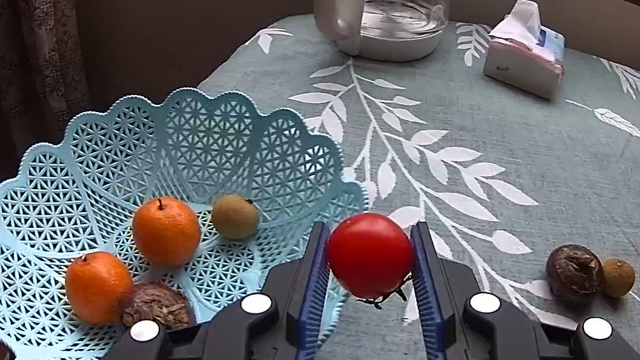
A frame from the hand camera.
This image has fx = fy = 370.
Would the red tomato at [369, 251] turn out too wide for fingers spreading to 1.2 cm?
yes

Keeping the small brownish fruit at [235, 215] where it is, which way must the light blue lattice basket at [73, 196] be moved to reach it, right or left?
right

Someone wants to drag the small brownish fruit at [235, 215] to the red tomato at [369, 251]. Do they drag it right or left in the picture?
right

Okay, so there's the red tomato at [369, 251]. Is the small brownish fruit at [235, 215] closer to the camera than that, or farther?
farther

